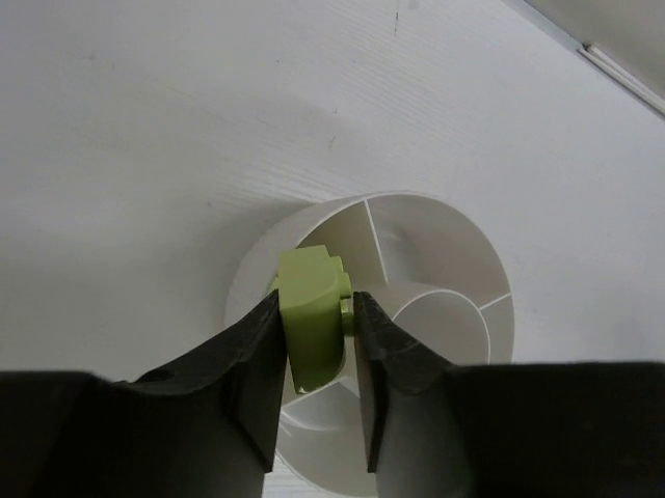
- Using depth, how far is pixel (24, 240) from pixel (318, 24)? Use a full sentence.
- distance from pixel (24, 240) to pixel (318, 24) is roughly 21.5 centimetres
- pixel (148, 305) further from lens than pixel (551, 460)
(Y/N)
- Y
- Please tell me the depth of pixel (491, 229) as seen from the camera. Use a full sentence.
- Measured from the camera, pixel (491, 229) is 33.9 centimetres away.
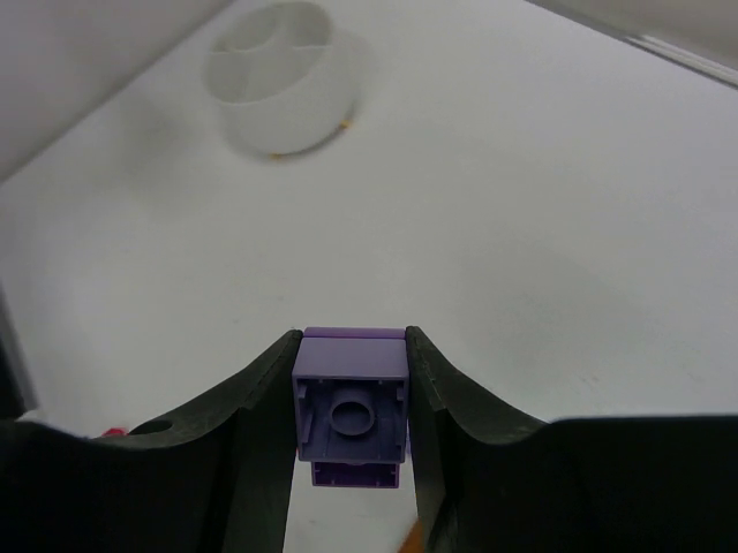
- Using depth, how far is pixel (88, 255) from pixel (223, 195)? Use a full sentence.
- distance from pixel (88, 255) to pixel (223, 195) is roughly 18.3 centimetres
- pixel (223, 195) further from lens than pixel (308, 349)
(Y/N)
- Y
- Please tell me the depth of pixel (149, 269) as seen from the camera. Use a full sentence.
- Measured from the camera, pixel (149, 269) is 50.5 centimetres away.
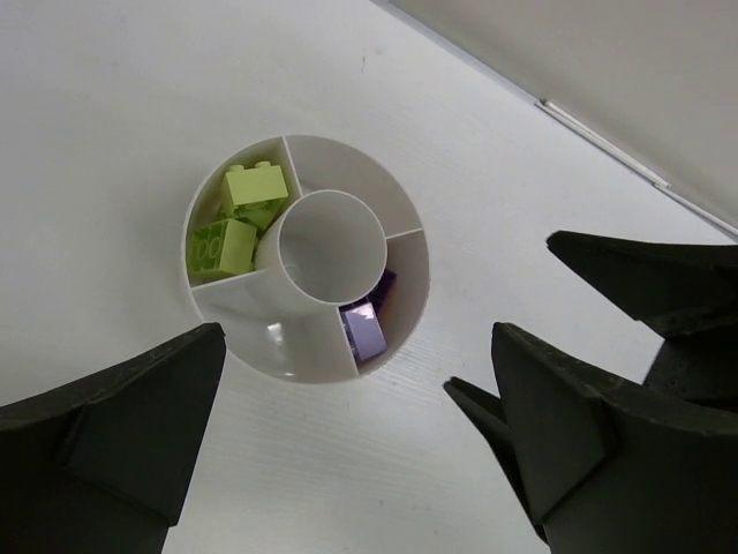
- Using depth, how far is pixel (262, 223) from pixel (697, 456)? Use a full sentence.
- distance from pixel (262, 223) to pixel (697, 456) is roughly 24.5 centimetres
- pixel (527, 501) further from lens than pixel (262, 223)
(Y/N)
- N
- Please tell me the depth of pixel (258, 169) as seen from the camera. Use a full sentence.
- Measured from the camera, pixel (258, 169) is 25.6 centimetres away.
